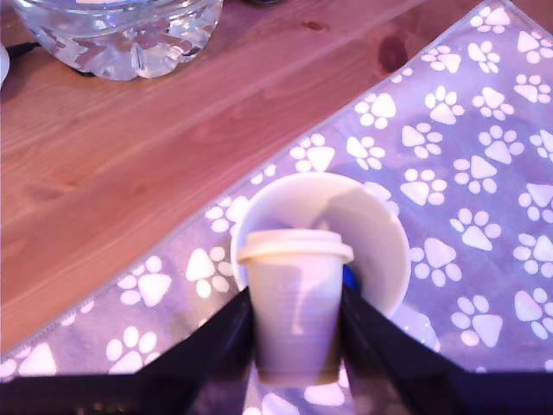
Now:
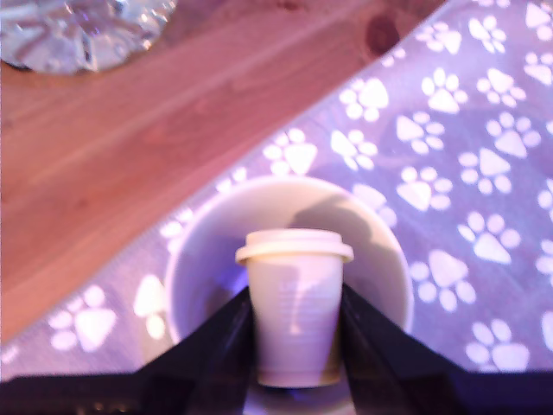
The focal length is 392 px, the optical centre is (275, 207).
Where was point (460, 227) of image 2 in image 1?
[452, 220]
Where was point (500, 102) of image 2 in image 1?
[492, 116]
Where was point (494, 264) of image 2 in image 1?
[478, 250]
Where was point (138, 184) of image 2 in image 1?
[186, 175]
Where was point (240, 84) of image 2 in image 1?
[270, 93]
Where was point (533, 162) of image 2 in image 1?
[516, 168]
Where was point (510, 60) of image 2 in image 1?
[502, 80]
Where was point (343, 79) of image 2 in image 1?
[358, 91]
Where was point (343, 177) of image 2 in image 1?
[356, 175]
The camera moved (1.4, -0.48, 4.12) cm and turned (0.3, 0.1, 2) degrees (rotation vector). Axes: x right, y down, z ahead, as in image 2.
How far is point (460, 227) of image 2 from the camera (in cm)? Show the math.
Same point in image 1: (452, 220)
Lens distortion: small
With the camera's turn undone = (452, 220) rotated by (-0.3, -0.1, -2) degrees = (452, 216)
Shift in y = 216 - 227 = -11 px
Pixels from centre = 216 - 207 = 9 px
Depth = (focal length · move down - pixels from centre · move ahead) / shift = (392 · (-0.48) - 9 · 4.12) / (-11) = (-188.16 - 37.08) / (-11) = -225.24 / (-11) = 20.5 cm
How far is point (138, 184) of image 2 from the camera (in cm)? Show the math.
Same point in image 1: (186, 175)
Lens distortion: small
With the camera's turn undone = (186, 175) rotated by (-0.3, -0.1, -2) degrees = (184, 180)
Shift in x = 184 - 138 = 46 px
Pixels from centre = 184 - 275 = -91 px
Depth = (focal length · move right - pixels from centre · move ahead) / shift = (392 · 1.4 - (-91) · 4.12) / 46 = (548.8 - (-374.92)) / 46 = 923.72 / 46 = 20.1 cm
